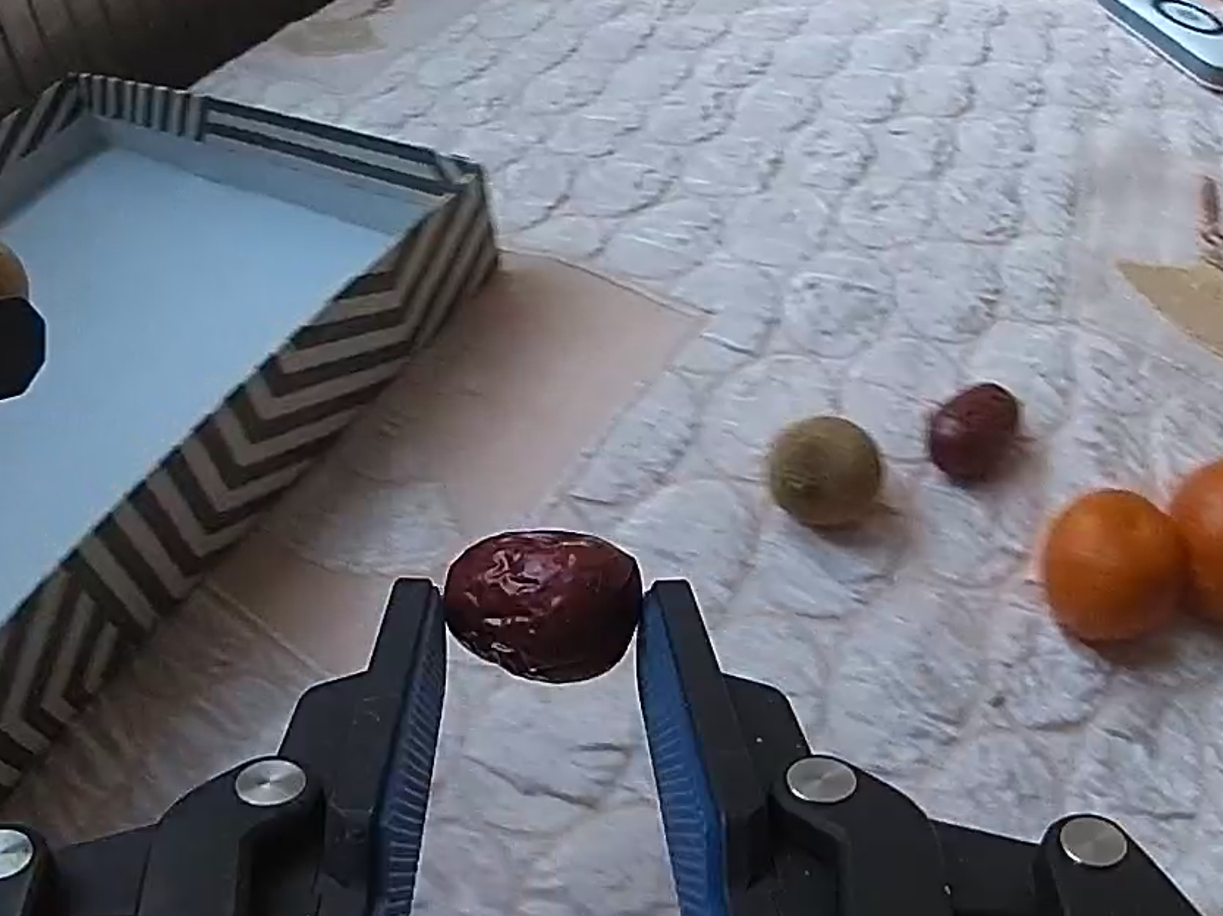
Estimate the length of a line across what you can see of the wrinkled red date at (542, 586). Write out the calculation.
Physical span ≈ 2.1 cm
Opposite edges: (542, 531), (542, 680)
Apparent span = 680 − 531 = 149 px
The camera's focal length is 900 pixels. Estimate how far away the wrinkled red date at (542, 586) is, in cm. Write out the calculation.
Distance = focal length × physical span / apparent span = 900 × 2.1 / 149 = 12.7 cm
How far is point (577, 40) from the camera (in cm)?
37.3
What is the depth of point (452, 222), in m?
0.234
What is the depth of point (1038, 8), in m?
0.366
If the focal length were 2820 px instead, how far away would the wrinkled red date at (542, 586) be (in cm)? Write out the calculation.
Distance = focal length × physical span / apparent span = 2820 × 2.1 / 149 = 39.7 cm
